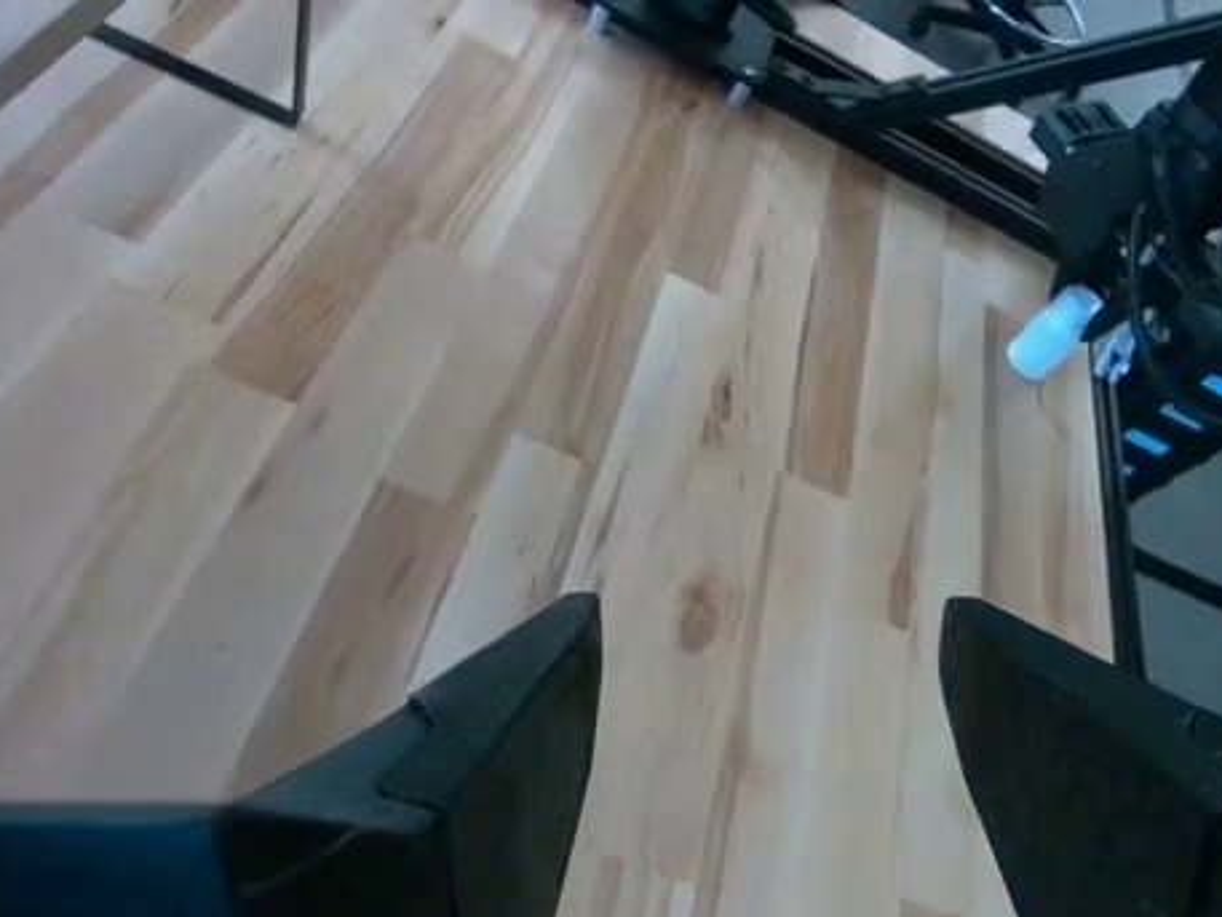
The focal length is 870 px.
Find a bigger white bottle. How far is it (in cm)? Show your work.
Location: (1044, 343)
Edge pixels: (1016, 371), (1095, 292)
Apparent span = √((1095 - 1016)² + (371 - 292)²) = 112 px
Actual span ≈ 6.9 cm
Distance = focal length · actual span / apparent span = 870 · 6.9 / 112 = 53.6 cm
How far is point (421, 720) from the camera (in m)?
0.071
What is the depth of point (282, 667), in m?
0.319
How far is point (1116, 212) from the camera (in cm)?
51.8
